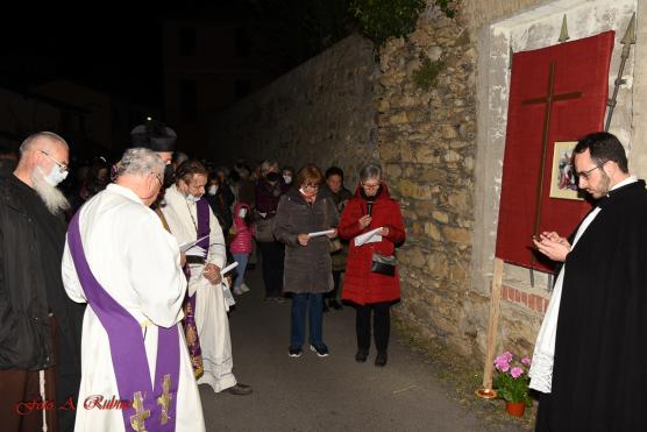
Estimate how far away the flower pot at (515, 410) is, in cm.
441.0
